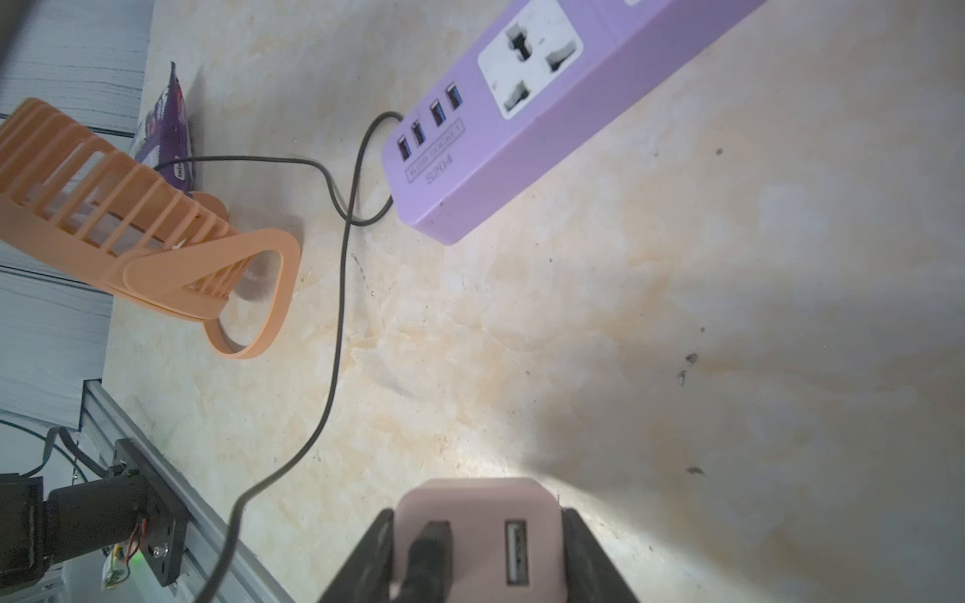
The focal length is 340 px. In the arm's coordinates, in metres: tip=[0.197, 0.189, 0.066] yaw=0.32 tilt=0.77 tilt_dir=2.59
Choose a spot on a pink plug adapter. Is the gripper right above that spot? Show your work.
Pink plug adapter: pixel (469, 501)
Spot straight below the gripper: (479, 508)
Gap right in the picture ≈ 0.008 m, ignoring height (the point only appears left of the landing spot because of the viewpoint)
Gap up in the picture ≈ 0.008 m
Picture right, in the arm's axes = (cos(yaw), sin(yaw)) = (cos(0.32), sin(0.32)) = (0.949, 0.315)
Picture up, in the arm's axes = (-sin(yaw), cos(yaw)) = (-0.315, 0.949)
Move = gap right · picture right + gap up · picture up = 0.008 · (0.949, 0.315) + 0.008 · (-0.315, 0.949) = (0.005, 0.010) m
New position = tip + move = (0.197, 0.189) + (0.005, 0.010) = (0.202, 0.199) m
Distance to move = √(0.005² + 0.010²) = 0.011 m
Lined up (within 0.02 m)? 0.011 < 0.02, so yes
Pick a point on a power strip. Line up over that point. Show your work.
Power strip: pixel (521, 135)
Spot straight below the gripper: (479, 508)
Gap right in the picture ≈ 0.004 m
Gap up in the picture ≈ 0.113 m
Picture right, in the arm's axes = (cos(yaw), sin(yaw)) = (cos(0.32), sin(0.32)) = (0.949, 0.315)
Picture up, in the arm's axes = (-sin(yaw), cos(yaw)) = (-0.315, 0.949)
Move = gap right · picture right + gap up · picture up = 0.004 · (0.949, 0.315) + 0.113 · (-0.315, 0.949) = (-0.032, 0.108) m
New position = tip + move = (0.197, 0.189) + (-0.032, 0.108) = (0.165, 0.297) m
Distance to move = √((-0.032)² + 0.108²) = 0.113 m
Lined up already (within 0.02 m)? 0.113 ≥ 0.02, so no
